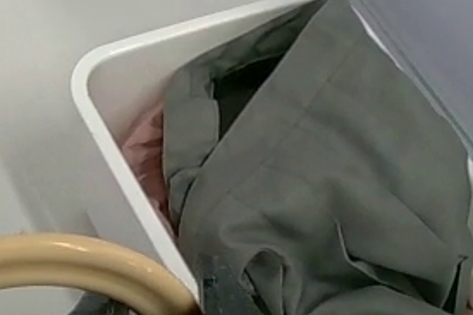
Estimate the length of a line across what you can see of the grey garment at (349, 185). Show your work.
Actual size ≈ 21.6 cm
Edge pixels: (178, 228), (465, 156)
Size in pixels = √((465 − 178)² + (228 − 156)²) = 296 px
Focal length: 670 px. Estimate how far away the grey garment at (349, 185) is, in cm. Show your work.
Distance from the camera = focal length × actual size ÷ size in pixels = 670 × 21.6 ÷ 296 = 48.9 cm
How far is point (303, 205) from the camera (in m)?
0.477
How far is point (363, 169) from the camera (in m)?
0.481
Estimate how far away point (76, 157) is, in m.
0.634
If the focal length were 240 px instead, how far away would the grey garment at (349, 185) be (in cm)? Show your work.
Distance from the camera = focal length × actual size ÷ size in pixels = 240 × 21.6 ÷ 296 = 17.5 cm
